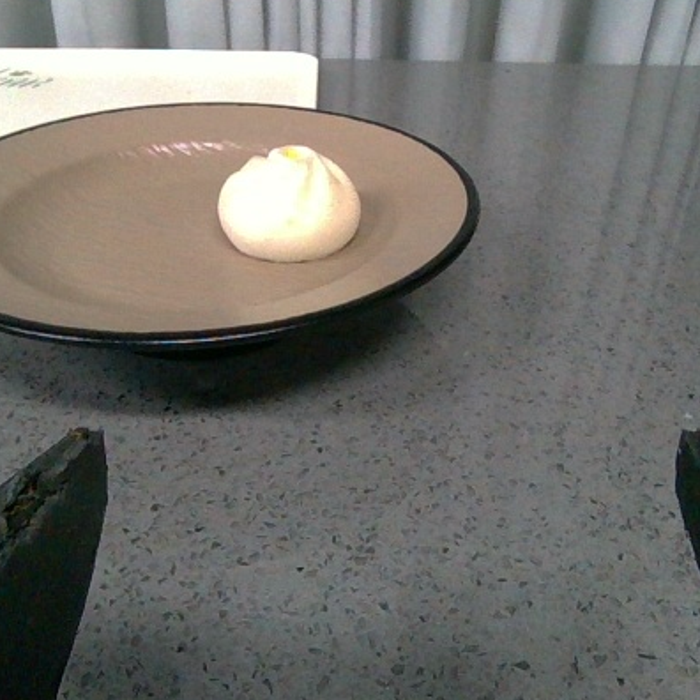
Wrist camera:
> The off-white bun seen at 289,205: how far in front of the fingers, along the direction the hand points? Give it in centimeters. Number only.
17
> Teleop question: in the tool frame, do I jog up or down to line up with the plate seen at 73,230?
down
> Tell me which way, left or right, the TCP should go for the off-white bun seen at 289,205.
left
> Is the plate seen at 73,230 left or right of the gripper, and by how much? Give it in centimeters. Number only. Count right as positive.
-11
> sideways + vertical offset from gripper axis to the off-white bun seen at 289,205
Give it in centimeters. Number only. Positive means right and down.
-2, 4
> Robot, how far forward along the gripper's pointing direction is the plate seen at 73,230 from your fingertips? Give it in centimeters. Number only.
20
